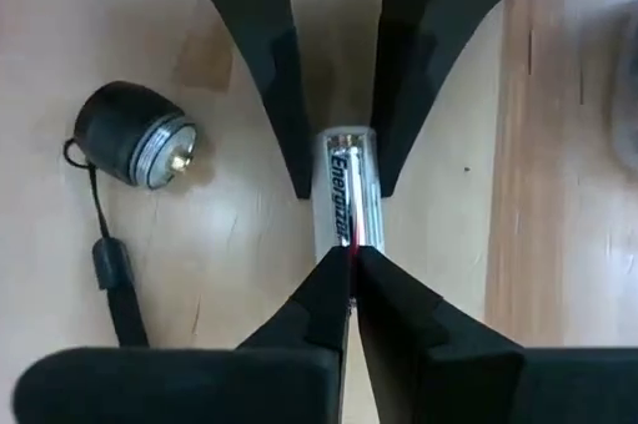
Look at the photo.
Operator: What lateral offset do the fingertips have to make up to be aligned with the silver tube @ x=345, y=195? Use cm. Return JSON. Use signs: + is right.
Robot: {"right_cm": -0.5}
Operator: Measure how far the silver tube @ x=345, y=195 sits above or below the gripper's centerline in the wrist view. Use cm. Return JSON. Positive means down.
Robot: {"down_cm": -1.5}
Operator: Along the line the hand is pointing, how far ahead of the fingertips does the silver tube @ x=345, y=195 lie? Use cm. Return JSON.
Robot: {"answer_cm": 1.8}
